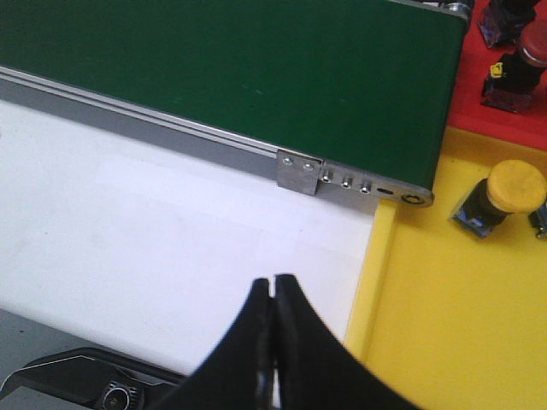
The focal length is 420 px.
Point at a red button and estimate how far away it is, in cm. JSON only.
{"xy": [534, 33], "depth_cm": 32.2}
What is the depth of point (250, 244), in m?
0.350
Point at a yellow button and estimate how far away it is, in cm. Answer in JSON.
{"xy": [517, 185], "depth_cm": 28.2}
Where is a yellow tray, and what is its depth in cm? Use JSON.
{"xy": [449, 319], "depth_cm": 32.5}
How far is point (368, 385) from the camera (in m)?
0.066
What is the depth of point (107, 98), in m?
0.317
